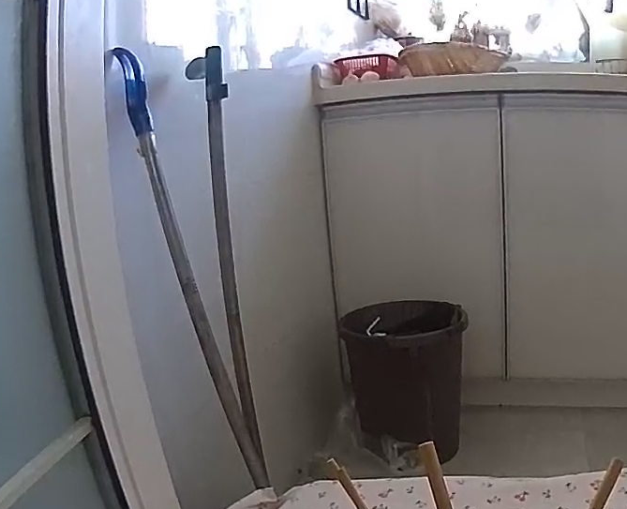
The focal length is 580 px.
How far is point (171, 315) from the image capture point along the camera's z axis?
0.752m

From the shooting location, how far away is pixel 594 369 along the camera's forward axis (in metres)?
1.181

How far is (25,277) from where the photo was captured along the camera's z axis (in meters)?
0.421

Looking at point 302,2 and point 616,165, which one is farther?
point 302,2

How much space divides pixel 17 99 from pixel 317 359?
0.943m

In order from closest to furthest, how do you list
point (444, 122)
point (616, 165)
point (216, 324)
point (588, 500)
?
point (588, 500) < point (216, 324) < point (616, 165) < point (444, 122)

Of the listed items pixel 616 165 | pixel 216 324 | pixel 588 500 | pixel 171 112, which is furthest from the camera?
pixel 616 165

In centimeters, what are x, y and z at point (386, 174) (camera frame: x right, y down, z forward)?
(15.6, -17.8, 127.2)

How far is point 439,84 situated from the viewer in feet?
3.879

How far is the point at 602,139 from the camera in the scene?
3.561ft

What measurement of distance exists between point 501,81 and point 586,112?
18.7 centimetres

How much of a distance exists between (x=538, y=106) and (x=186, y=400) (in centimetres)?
88.9

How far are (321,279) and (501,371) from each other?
1.528 feet

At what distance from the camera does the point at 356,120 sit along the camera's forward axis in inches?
50.19

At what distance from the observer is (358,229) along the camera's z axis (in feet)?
4.326

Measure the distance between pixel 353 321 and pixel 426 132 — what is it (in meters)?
0.433

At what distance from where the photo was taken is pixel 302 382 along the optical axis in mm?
1165

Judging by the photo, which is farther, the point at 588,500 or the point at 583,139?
the point at 583,139

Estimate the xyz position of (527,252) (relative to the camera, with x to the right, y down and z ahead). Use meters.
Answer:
(0.455, -0.012, 1.188)

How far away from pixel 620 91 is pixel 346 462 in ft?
3.104

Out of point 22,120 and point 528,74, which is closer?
point 22,120

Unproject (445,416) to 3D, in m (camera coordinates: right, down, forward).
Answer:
(0.257, 0.318, 1.084)

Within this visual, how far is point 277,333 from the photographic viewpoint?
3.558 ft
